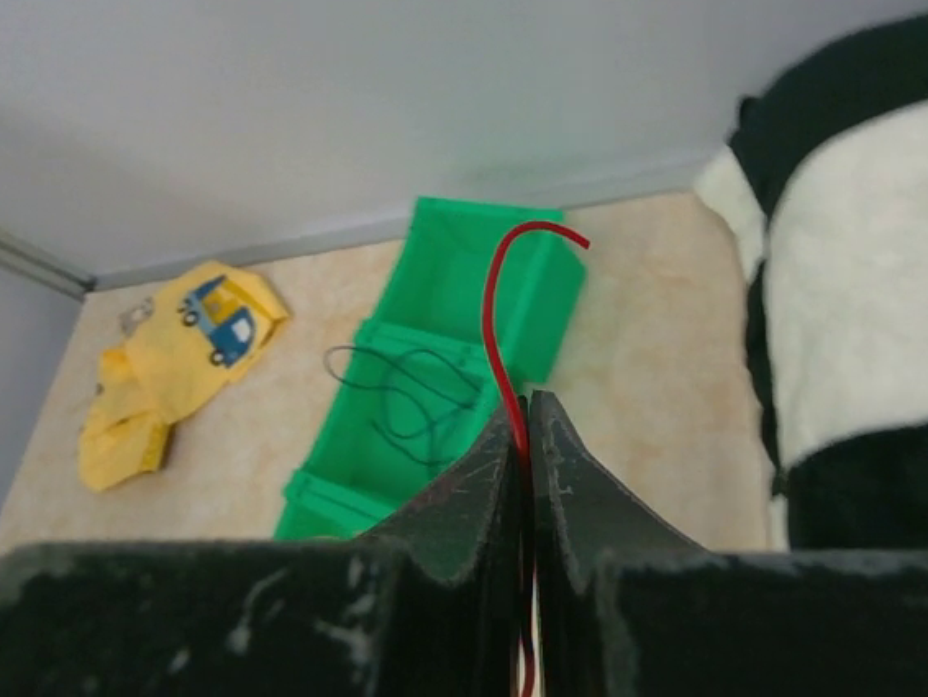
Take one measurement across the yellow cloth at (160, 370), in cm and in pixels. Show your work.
Actual size: about 25.1 cm
Edges: (78, 460), (250, 273)
Apparent size = sqrt((250 - 78)^2 + (460 - 273)^2) = 254 px
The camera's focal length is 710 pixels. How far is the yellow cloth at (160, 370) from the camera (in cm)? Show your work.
Depth = focal length * actual size / apparent size = 710 * 25.1 / 254 = 70.2 cm
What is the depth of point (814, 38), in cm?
47.2
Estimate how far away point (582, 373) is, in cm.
54.0
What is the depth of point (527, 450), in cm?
10.9
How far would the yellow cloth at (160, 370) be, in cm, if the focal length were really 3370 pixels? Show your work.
Depth = focal length * actual size / apparent size = 3370 * 25.1 / 254 = 333.0 cm
